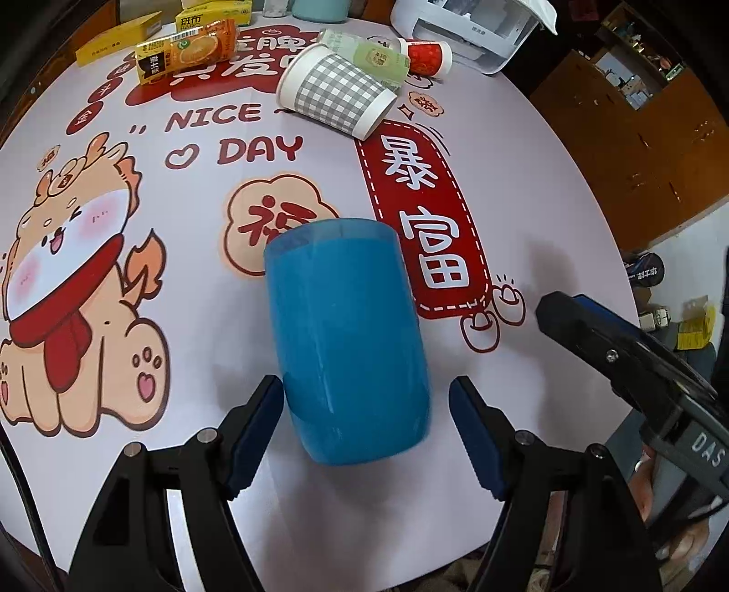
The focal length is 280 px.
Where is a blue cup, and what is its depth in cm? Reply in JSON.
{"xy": [353, 366], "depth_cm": 10.0}
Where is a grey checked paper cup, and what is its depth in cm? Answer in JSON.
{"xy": [320, 85], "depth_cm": 16.7}
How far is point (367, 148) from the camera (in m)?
0.222
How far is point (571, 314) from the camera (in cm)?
8.8
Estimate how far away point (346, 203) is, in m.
0.196
